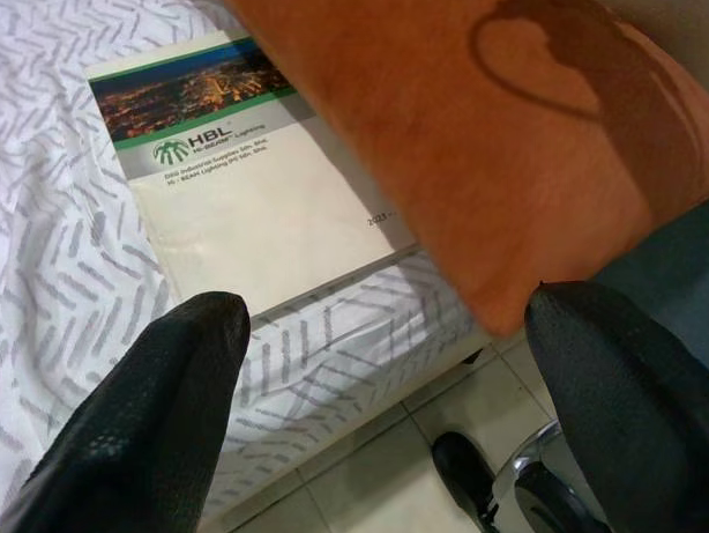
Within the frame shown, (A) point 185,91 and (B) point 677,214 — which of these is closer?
(B) point 677,214

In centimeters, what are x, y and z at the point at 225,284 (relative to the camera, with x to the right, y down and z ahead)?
(-8.7, 1.3, 31.4)

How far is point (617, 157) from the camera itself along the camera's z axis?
0.833 feet

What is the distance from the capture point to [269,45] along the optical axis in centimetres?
34.9

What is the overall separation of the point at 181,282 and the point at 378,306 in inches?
5.37

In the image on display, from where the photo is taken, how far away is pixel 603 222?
24.6 centimetres

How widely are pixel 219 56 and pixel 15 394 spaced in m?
0.314

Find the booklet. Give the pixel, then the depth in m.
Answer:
[244, 180], 0.354 m

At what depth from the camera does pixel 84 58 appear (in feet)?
1.385

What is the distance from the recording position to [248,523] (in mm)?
649

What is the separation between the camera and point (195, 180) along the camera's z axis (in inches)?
13.84

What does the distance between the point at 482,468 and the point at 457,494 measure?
50 mm

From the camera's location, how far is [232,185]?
1.151 ft

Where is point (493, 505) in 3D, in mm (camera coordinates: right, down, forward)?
(170, 292, 560)

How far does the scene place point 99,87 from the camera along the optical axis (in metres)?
0.397

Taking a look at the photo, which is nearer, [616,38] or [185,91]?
[616,38]

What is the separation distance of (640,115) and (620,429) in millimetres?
259

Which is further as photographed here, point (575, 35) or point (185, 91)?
point (185, 91)
